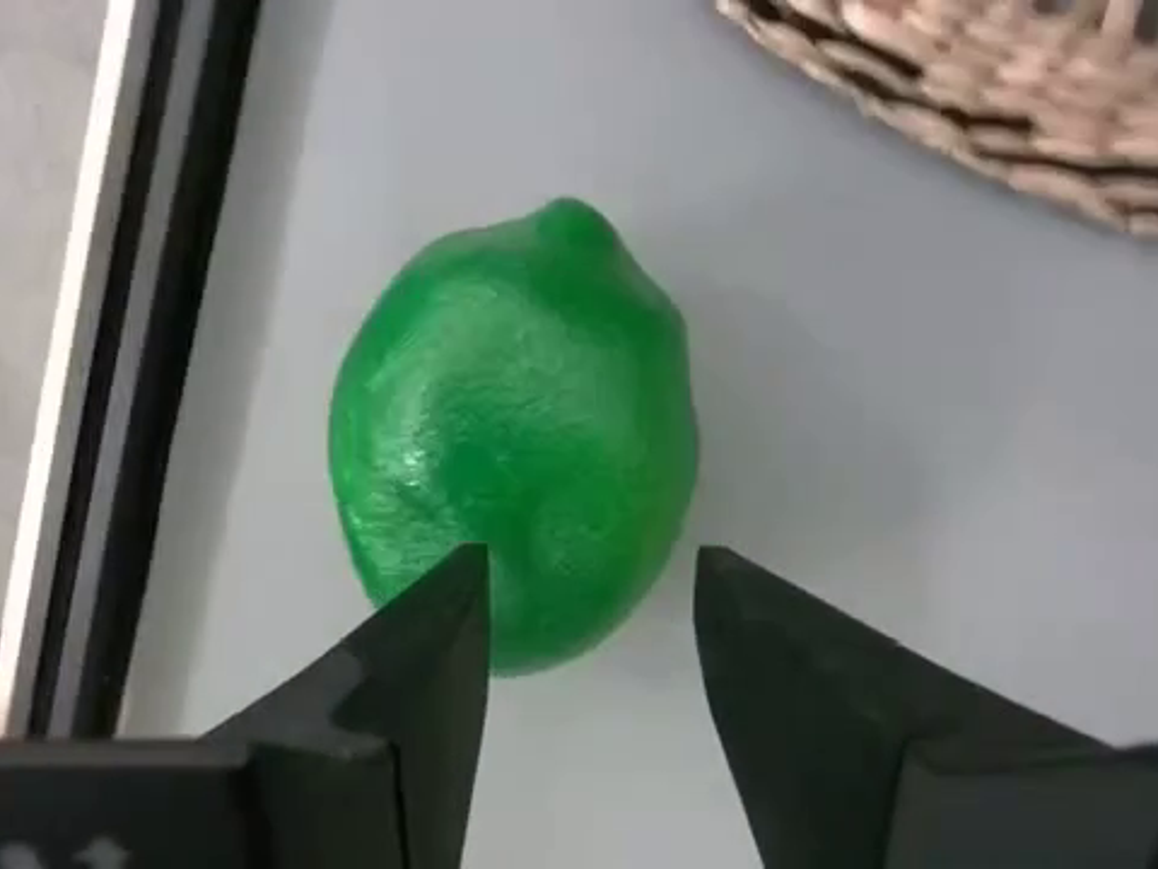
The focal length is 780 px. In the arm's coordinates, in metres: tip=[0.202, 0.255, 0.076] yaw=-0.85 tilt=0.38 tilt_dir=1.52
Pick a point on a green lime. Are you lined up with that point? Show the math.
Green lime: pixel (515, 435)
Where the gripper would land: (612, 555)
Error right in the picture ~ -0.014 m
Error up in the picture ~ 0.019 m
Picture right, in the arm's axes = (cos(yaw), sin(yaw)) = (cos(-0.85), sin(-0.85)) = (0.660, -0.751)
Picture up, in the arm's axes = (-sin(yaw), cos(yaw)) = (0.751, 0.660)
Move = error right * picture right + error up * picture up = -0.014 * (0.660, -0.751) + 0.019 * (0.751, 0.660) = (0.005, 0.023) m
Target = tip + move = (0.202, 0.255) + (0.005, 0.023) = (0.207, 0.278) m
Distance to move = sqrt(0.005**2 + 0.023**2) = 0.024 m
Lined up (within 0.02 m)? 0.024 >= 0.02, so no
